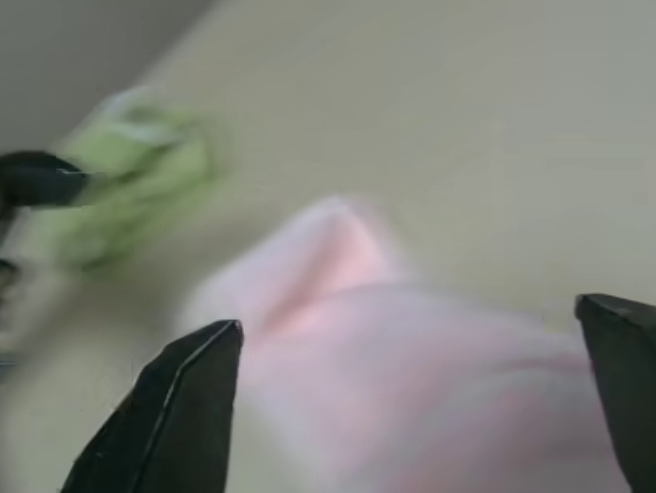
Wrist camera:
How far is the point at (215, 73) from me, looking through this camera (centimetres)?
Roughly 58.6 cm from the viewpoint.

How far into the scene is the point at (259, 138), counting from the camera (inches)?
Approximately 18.6 in.

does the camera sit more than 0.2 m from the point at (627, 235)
Yep.

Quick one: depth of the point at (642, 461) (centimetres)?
9.5 cm from the camera.

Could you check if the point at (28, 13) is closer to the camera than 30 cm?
Nope.

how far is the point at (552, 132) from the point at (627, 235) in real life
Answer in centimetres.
~8.4 cm

